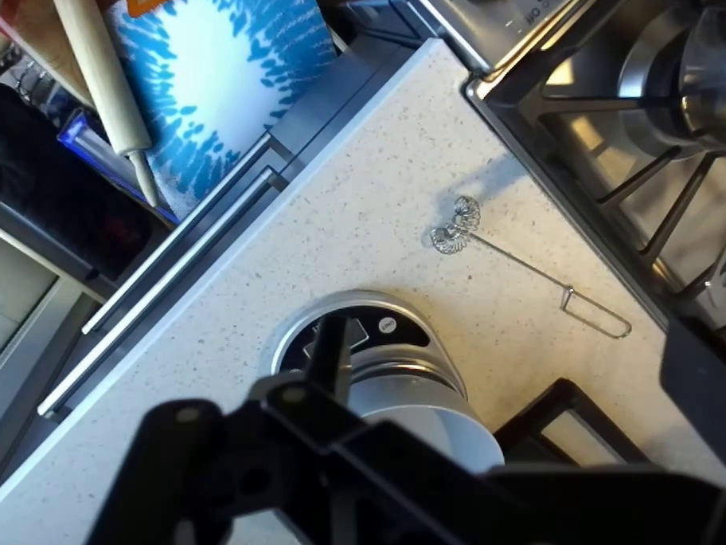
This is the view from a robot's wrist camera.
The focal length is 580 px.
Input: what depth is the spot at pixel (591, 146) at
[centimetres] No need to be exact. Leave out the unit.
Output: 50
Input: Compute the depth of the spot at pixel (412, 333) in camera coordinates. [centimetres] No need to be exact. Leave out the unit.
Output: 50
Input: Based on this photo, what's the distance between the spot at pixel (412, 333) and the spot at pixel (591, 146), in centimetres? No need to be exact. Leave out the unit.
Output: 23
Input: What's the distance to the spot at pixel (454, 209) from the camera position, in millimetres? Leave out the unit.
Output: 481
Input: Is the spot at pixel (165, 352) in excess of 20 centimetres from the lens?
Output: yes
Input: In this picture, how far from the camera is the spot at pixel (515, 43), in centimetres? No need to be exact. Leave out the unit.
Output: 41
